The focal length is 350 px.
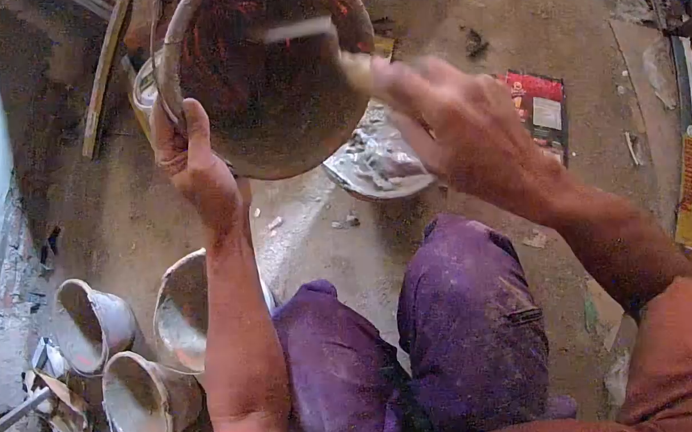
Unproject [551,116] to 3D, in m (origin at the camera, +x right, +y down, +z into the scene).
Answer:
(0.474, -0.211, 0.675)

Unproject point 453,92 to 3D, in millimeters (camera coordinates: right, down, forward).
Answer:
(79, -86, 232)

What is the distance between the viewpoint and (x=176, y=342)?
628 millimetres

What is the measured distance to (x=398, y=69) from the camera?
0.809ft

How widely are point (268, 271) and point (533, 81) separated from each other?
0.76 m

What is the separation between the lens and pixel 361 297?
723 millimetres

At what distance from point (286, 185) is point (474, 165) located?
0.59 metres

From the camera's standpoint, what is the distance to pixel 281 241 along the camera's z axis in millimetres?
764

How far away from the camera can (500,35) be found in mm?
740

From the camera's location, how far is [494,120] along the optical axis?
0.23 meters

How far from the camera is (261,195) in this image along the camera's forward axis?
31.30 inches

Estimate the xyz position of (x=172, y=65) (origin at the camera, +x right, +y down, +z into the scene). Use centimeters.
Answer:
(-14.6, -12.9, 25.3)

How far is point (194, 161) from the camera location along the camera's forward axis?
285 mm

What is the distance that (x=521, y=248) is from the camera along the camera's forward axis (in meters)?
0.64
